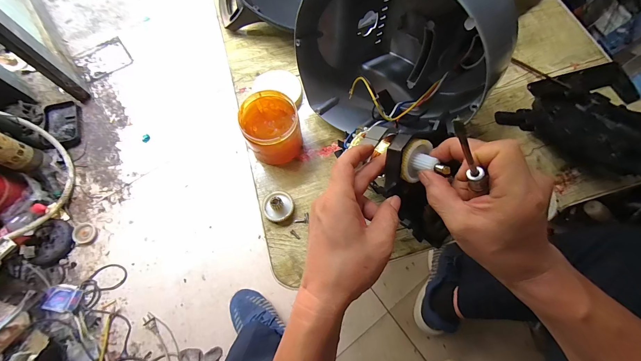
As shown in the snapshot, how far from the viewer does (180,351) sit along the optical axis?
722 millimetres

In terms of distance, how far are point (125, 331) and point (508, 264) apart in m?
0.940

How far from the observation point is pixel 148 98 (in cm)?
106.3

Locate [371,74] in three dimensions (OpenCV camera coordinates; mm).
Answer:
(88, -183, 470)

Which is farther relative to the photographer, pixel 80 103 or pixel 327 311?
pixel 80 103

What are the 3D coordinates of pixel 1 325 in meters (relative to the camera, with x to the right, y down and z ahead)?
(-0.744, 0.336, 0.631)

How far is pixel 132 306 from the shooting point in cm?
77.0

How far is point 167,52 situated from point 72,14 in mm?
566

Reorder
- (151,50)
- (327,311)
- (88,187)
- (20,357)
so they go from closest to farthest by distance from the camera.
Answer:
(327,311) → (20,357) → (88,187) → (151,50)

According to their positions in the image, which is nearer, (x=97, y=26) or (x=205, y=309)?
(x=205, y=309)

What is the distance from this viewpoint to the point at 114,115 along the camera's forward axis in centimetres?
100.4

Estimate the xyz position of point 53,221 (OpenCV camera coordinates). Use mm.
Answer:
(-817, 125, 830)

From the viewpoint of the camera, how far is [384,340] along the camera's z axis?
2.507 ft

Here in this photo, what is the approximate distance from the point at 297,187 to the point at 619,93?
0.584 m

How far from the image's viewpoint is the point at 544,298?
230 millimetres

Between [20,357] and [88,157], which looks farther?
[88,157]

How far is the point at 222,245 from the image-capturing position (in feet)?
2.746

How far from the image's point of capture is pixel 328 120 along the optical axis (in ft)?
1.416

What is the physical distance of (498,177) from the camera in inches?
8.25

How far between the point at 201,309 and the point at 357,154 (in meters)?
0.745

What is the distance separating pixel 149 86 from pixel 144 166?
37.0cm

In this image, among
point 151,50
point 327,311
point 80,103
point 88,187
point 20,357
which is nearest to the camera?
point 327,311

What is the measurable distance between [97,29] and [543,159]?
1.692 metres
